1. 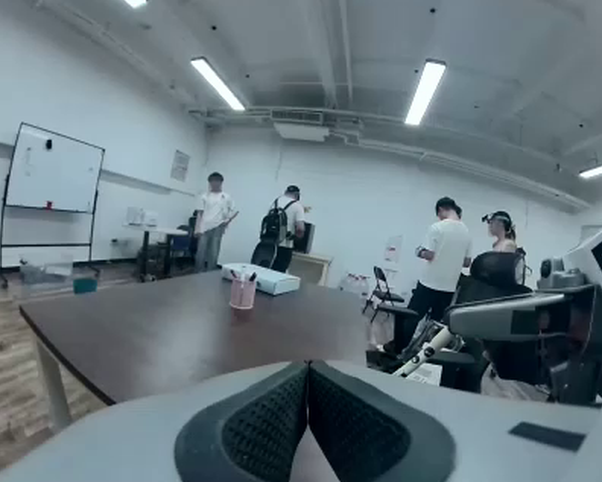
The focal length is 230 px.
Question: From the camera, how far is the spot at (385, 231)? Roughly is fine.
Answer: 13 ft

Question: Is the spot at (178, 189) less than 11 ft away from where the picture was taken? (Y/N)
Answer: N

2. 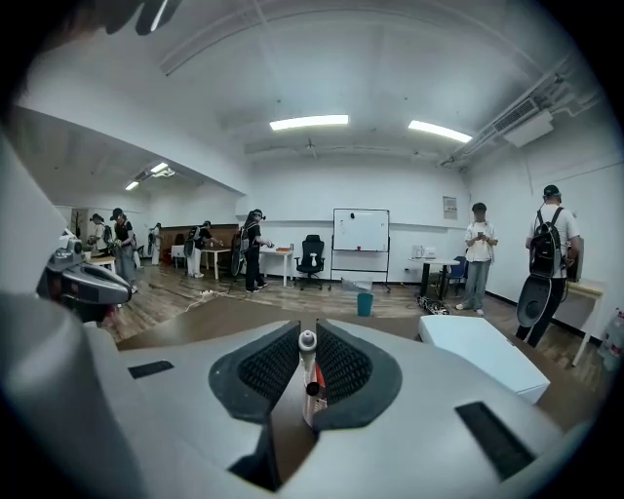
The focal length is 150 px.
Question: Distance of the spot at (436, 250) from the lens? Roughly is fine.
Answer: 10 ft

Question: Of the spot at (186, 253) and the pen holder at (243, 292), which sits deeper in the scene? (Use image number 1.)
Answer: the spot at (186, 253)

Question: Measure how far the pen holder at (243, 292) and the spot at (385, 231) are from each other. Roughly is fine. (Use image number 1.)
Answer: 12 ft

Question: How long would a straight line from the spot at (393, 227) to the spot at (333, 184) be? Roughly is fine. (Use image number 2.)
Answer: 5 ft

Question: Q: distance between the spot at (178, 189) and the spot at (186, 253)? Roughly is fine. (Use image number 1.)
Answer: 4 ft

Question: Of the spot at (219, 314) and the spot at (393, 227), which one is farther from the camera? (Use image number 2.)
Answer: the spot at (393, 227)

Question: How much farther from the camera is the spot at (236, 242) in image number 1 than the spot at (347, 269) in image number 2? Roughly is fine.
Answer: 5 ft

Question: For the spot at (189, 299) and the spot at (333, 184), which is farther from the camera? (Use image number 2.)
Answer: the spot at (333, 184)

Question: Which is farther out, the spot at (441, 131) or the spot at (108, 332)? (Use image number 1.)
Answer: the spot at (441, 131)

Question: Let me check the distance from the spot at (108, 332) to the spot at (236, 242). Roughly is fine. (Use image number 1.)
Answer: 14 ft

